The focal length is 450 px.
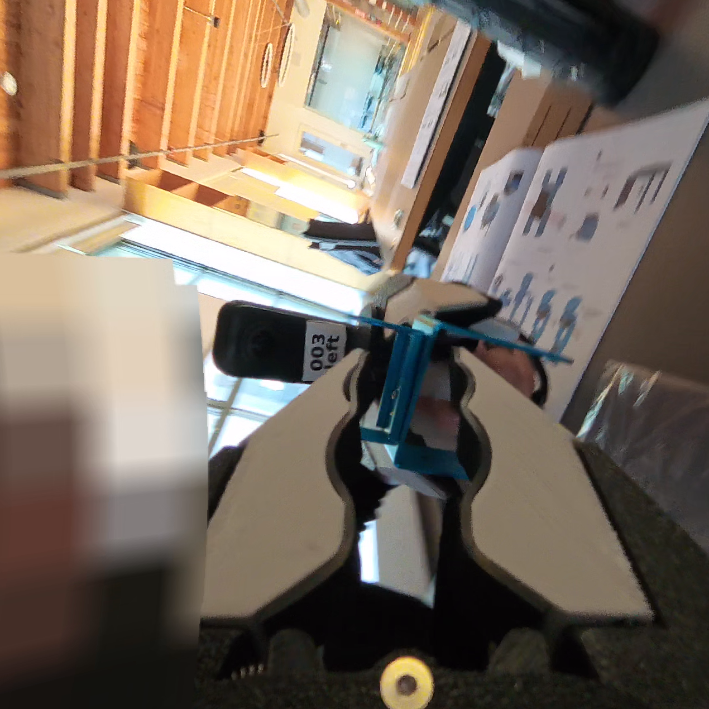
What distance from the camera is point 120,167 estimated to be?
5439mm

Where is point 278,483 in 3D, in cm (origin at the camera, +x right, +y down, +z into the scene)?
(-1.4, 2.5, 8.4)

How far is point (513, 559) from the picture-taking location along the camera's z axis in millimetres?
64

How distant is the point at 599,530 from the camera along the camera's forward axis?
67mm

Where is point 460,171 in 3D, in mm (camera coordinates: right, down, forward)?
(264, -432, 1102)

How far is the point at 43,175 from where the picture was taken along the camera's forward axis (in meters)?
4.43

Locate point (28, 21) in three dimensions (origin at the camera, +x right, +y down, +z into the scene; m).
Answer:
(-2.357, -2.423, 3.967)

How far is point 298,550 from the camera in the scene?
71mm

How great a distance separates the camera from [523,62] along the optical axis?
509 millimetres

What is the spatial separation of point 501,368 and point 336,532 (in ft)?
0.66

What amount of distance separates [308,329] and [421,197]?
86.0 cm

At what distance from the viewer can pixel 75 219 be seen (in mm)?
4213

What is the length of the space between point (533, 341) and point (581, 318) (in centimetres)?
5.6

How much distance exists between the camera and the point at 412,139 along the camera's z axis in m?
1.43

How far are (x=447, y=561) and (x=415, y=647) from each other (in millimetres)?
95

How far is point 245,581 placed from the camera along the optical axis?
0.07 metres
